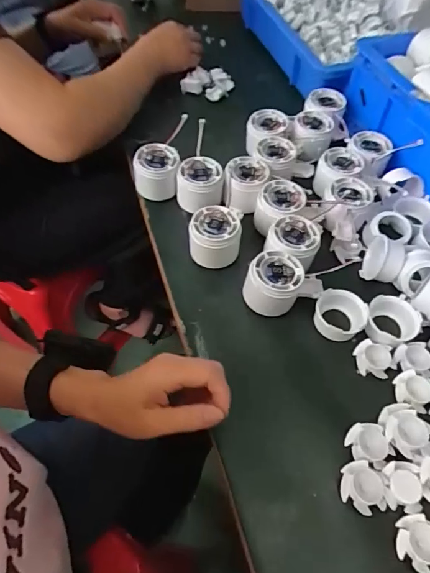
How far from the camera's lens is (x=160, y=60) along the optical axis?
2.259 ft

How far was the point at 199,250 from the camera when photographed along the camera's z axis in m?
0.471

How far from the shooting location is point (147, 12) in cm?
83.5

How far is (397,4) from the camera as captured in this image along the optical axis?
0.613 meters

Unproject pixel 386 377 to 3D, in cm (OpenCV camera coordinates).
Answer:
(17.4, 9.3, 42.0)

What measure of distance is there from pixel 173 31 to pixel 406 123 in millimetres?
380

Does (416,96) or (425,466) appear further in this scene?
(416,96)

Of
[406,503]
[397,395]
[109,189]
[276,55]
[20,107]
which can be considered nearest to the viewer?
[406,503]

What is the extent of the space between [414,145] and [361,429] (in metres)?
0.357

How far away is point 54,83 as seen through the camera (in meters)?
0.507

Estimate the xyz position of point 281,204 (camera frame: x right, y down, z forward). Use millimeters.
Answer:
(79, -97, 491)

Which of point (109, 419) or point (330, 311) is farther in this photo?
point (330, 311)

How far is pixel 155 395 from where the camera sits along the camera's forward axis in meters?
0.342

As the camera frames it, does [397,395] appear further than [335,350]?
No

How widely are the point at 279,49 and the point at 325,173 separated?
0.929 ft

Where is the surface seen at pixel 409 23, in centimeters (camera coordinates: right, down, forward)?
(28.1, -37.9, 59.5)

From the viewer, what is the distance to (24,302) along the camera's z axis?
0.871 metres

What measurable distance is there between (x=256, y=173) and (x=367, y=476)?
0.352 m

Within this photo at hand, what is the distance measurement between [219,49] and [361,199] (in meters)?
0.464

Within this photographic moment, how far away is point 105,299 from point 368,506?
739 millimetres

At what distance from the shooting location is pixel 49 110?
506mm

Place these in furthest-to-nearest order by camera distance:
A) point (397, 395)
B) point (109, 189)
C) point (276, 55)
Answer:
point (109, 189) → point (276, 55) → point (397, 395)

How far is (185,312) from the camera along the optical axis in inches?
20.20
